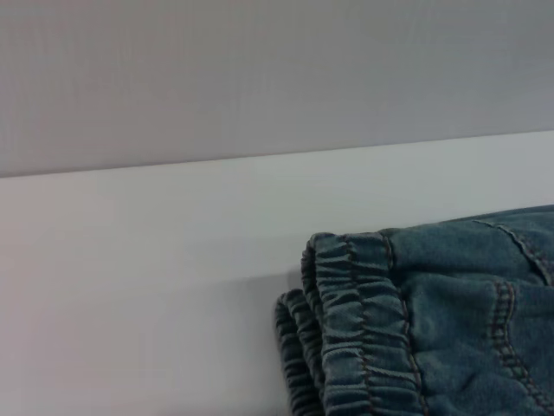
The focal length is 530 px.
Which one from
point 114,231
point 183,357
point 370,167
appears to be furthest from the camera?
point 370,167

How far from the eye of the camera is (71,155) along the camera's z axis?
0.346 metres

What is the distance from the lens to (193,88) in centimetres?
33.2

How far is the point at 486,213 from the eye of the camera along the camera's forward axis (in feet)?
1.173

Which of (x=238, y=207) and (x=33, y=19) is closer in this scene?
(x=33, y=19)

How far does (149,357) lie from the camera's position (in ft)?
0.874

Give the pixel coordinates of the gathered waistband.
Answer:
(346,321)

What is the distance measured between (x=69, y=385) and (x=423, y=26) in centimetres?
29.3

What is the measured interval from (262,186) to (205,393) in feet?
0.494

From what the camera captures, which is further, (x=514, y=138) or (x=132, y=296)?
(x=514, y=138)

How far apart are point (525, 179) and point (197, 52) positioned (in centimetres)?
25.1

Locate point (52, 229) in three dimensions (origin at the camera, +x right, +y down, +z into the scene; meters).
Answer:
(-0.132, 0.011, 0.320)

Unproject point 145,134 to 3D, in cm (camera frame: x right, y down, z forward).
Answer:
(-8.2, -5.0, 34.7)

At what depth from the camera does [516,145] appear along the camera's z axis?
0.420 metres

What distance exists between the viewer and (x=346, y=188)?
0.366 m

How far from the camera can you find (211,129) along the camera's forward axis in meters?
0.356

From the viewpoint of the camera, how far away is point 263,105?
0.353 meters

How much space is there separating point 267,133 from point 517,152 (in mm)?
199
